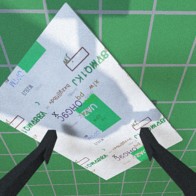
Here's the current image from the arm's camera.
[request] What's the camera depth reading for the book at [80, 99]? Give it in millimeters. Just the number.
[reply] 133
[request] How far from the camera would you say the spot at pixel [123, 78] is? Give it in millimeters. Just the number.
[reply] 122
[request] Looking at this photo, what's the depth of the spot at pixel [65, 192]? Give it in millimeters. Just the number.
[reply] 264
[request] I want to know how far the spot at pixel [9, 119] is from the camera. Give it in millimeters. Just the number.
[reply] 145
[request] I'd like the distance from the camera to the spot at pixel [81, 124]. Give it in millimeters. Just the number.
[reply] 150
